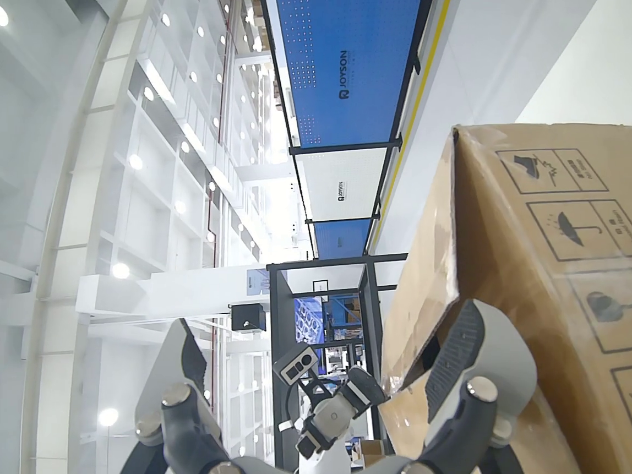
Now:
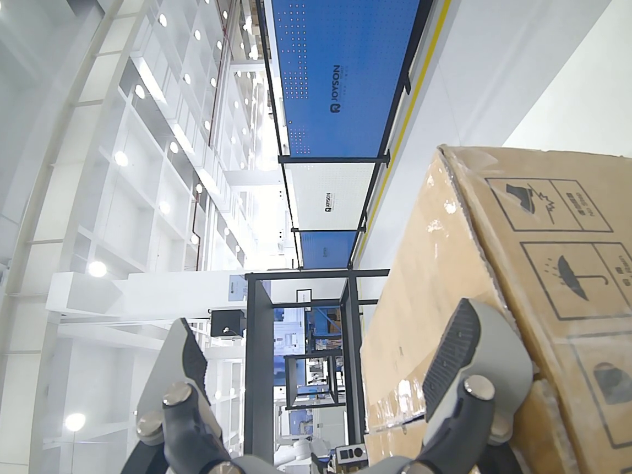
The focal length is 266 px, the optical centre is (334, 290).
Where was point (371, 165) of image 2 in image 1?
[383, 150]
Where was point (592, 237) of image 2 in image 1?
[589, 195]
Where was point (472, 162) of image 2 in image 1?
[484, 138]
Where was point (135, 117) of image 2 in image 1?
[146, 119]
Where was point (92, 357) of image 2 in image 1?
[122, 353]
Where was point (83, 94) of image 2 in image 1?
[94, 101]
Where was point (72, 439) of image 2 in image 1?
[107, 433]
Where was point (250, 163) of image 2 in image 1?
[260, 158]
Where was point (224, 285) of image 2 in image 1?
[242, 280]
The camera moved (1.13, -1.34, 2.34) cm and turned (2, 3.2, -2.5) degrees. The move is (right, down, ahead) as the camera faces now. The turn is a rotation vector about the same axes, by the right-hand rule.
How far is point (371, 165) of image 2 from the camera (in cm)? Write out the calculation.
Match in image 1: (383, 150)
Lens distortion: small
Without the rotation = (383, 150) rotated by (-2, -3.2, 2.5) degrees = (373, 165)
Shift in x = 373 - 371 = 2 px, too small to triangulate
Estimated depth ≈ 241.3 cm
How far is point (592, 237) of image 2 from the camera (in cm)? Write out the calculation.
Match in image 1: (589, 195)
Lens distortion: too large to triangulate
Estimated depth ≈ 9.5 cm
